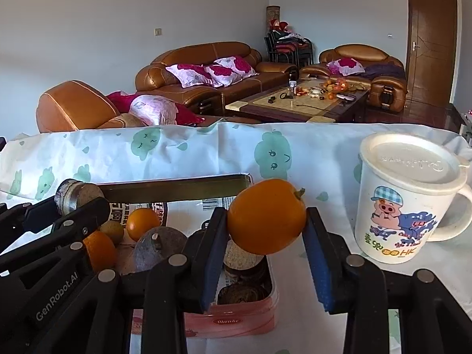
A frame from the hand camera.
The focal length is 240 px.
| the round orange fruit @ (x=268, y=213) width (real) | 37 millimetres |
